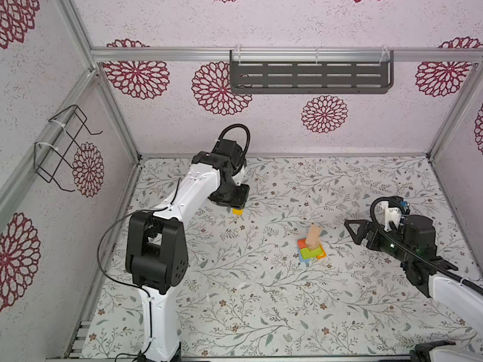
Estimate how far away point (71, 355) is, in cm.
81.1
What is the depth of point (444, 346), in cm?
66.7
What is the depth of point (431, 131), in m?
1.199
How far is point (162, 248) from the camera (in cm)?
53.3
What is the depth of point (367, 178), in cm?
117.3
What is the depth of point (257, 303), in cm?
87.7
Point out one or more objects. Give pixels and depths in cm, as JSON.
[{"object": "natural wood long block", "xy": [313, 239], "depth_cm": 89.0}, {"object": "green wood block", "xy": [307, 253], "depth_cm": 94.7}]
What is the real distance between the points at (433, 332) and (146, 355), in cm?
70.5
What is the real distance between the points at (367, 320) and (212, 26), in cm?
92.8
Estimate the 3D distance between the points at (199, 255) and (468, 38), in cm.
104.0
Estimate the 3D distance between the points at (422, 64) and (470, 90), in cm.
19.2
